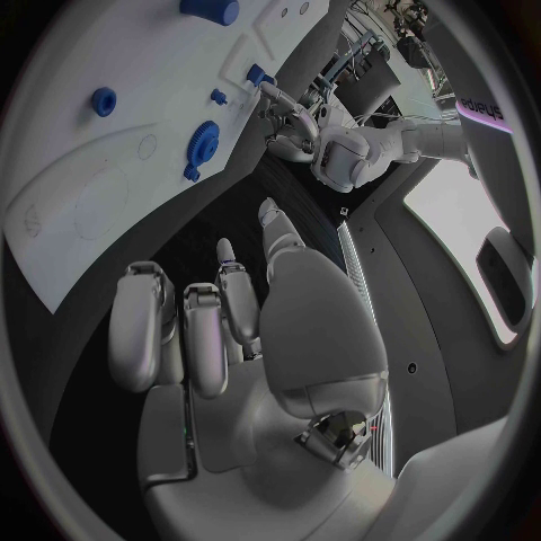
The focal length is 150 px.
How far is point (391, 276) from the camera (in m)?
1.591
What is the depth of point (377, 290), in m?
1.697
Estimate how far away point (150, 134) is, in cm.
9.8
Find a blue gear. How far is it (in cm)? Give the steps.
Position in the image: (203, 145)
Endpoints: (187, 177), (214, 123)
Span in pixels = sqrt((214 - 187)^2 + (177 - 123)^2) = 60 px
Actual span ≈ 7.6 cm
Depth = focal length * actual span / span in pixels = 150 * 7.6 / 60 = 19.0 cm
